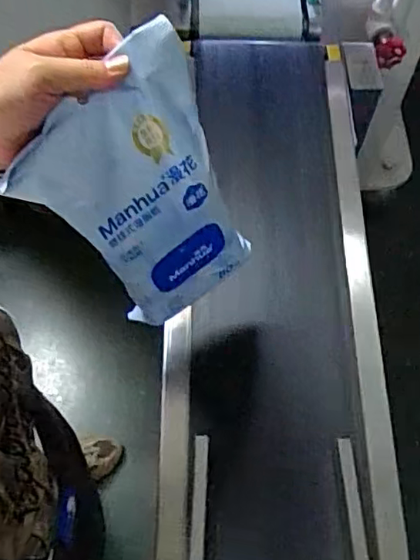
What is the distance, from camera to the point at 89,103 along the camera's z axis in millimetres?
380

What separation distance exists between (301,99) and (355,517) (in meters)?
0.599

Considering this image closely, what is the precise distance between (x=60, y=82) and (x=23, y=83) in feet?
0.074

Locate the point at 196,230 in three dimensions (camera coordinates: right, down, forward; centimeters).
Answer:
(-1.1, -4.0, 46.5)

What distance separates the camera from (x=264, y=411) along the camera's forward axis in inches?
25.25

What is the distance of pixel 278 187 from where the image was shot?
0.836 meters

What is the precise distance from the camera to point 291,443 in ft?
2.054

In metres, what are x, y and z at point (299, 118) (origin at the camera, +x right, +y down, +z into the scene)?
(0.133, -0.239, 0.861)

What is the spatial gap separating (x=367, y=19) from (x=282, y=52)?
0.292 meters

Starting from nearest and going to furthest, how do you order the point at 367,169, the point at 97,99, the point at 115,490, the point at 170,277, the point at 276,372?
the point at 97,99
the point at 170,277
the point at 276,372
the point at 115,490
the point at 367,169

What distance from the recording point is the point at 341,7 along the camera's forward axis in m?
1.031

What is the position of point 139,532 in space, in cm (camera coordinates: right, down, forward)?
(-16.1, 58.0, 130.1)

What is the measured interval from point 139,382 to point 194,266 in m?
0.993

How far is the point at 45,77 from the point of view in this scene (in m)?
0.361

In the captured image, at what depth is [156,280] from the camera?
1.600 ft

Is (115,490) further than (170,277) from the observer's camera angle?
Yes

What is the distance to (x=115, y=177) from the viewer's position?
41.0 centimetres

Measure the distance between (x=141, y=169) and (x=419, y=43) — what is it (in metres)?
1.155

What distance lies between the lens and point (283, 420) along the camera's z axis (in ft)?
2.085

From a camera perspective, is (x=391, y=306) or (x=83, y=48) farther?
(x=391, y=306)

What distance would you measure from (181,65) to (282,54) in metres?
0.529

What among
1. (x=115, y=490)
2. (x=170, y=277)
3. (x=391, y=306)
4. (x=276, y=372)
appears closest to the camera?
(x=170, y=277)

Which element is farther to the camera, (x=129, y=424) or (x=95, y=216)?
(x=129, y=424)
